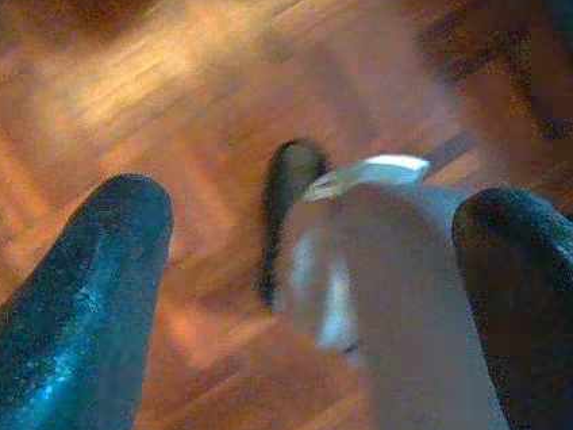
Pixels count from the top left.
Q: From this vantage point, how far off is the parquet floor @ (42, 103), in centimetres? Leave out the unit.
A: 60.8
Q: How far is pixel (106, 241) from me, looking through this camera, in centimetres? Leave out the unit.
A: 7.3
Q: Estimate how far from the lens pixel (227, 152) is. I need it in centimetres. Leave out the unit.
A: 62.0
